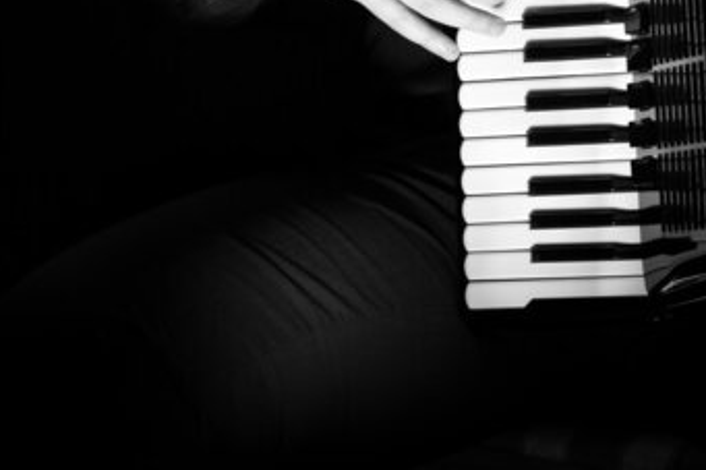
Going straight from the black piano key seen at (609,251) to the white piano key seen at (578,268) covers 1 inch.
The camera is separated from the white piano key seen at (578,268) by 47 inches.
The distance from the camera to the black piano key seen at (609,251) comes out to 46 inches.
Going straight from the surface at (506,158) to the surface at (508,197) covers 1 inch.
